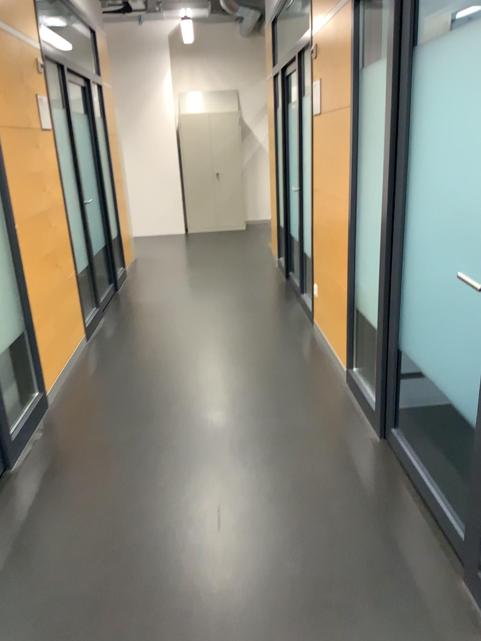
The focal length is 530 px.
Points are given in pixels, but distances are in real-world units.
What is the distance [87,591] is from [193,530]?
1.43 ft

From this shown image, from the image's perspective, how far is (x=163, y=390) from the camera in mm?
3289

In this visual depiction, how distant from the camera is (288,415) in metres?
2.91

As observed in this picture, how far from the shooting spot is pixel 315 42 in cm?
313

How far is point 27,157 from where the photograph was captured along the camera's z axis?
118 inches

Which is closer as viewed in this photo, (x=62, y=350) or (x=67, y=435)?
(x=67, y=435)

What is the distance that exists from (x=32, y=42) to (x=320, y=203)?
204cm

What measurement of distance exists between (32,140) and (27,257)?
26.8 inches

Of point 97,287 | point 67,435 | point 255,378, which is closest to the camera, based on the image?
point 67,435

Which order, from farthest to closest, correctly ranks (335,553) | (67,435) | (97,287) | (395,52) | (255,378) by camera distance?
(97,287) > (255,378) > (67,435) > (395,52) > (335,553)

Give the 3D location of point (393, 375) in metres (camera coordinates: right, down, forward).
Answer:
(0.70, 0.28, 2.43)

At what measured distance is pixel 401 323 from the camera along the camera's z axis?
2.35 m

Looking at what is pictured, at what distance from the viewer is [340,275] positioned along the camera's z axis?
335 centimetres

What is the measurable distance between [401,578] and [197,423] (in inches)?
53.4

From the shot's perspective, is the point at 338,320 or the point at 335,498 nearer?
the point at 335,498

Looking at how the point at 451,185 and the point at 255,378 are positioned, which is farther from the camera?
the point at 255,378

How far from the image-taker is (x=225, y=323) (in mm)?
4465

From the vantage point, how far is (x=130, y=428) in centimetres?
286

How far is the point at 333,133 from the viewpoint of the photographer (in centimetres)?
325

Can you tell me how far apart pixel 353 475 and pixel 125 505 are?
3.27ft

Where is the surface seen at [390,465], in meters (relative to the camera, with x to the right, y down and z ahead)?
(0.69, 0.69, 2.42)

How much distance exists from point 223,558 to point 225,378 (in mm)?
1568

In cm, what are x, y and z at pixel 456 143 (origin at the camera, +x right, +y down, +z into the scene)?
(70, -55, 172)
